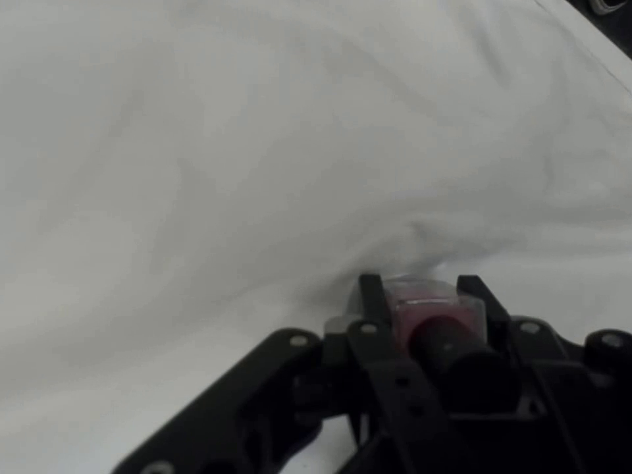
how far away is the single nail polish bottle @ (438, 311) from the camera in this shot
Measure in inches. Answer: Maybe 5.6 in.
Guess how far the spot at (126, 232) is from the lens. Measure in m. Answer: Roughly 0.168 m.
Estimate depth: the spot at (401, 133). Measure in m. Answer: Maybe 0.178 m.
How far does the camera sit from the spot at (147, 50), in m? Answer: 0.165 m from the camera.
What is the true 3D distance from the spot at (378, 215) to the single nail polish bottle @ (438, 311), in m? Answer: About 0.049 m, straight-line.
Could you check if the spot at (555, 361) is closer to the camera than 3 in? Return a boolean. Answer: False
